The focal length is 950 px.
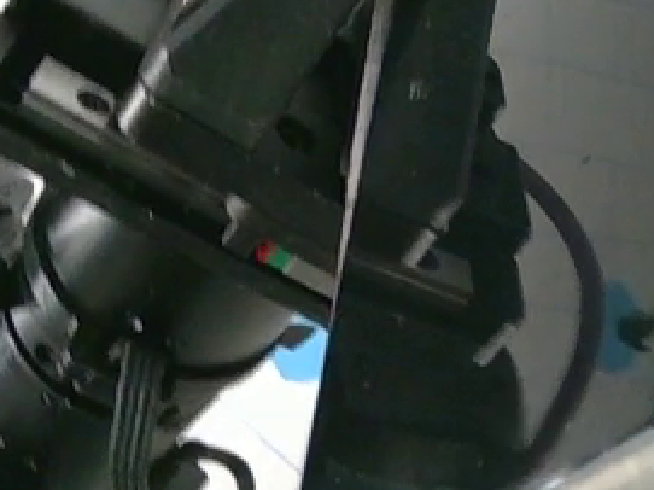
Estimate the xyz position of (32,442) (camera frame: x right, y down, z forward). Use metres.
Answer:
(-0.064, 0.043, 0.208)

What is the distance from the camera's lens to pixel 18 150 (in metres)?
0.151

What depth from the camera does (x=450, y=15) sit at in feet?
0.431

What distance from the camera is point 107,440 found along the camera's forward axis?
0.203 m

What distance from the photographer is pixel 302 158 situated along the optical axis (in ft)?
0.496

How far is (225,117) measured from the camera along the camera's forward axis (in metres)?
0.142

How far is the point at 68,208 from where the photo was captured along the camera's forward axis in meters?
0.181

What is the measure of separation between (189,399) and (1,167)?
7.5 cm

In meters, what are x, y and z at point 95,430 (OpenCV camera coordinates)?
(-0.049, 0.039, 0.201)

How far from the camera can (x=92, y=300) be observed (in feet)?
0.594

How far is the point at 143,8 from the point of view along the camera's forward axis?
0.164m

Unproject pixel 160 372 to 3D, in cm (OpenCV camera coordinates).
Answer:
(-3.2, 2.5, 18.5)

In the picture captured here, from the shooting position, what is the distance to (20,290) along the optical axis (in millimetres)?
198
